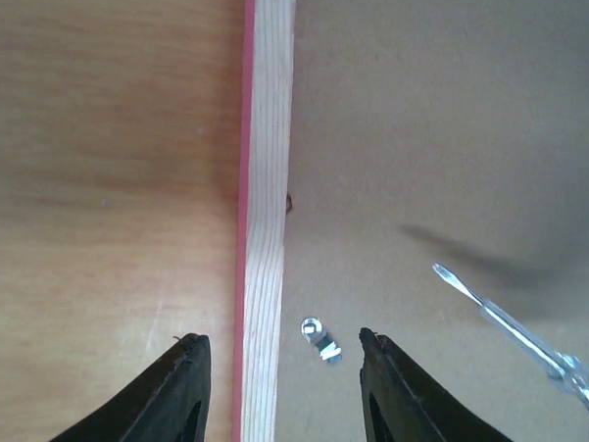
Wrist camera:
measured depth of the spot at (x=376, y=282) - 16 centimeters
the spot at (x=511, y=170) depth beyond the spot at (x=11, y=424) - 3 centimeters
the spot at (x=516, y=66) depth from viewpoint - 17 centimeters
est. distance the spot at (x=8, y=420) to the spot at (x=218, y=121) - 14 centimeters
